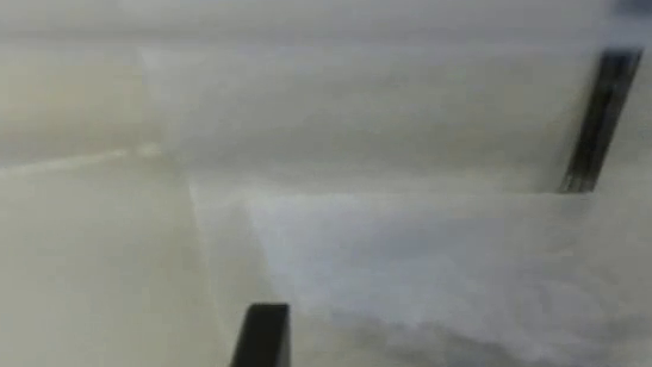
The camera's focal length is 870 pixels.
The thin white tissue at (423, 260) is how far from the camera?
It's roughly 20.4 cm from the lens.
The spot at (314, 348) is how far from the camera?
It's roughly 22.0 cm from the lens.
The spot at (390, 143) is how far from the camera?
It's roughly 19.0 cm from the lens.
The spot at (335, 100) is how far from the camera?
It's roughly 18.6 cm from the lens.
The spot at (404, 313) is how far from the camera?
It's roughly 21.2 cm from the lens.
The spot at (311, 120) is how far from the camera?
It's roughly 18.9 cm from the lens.
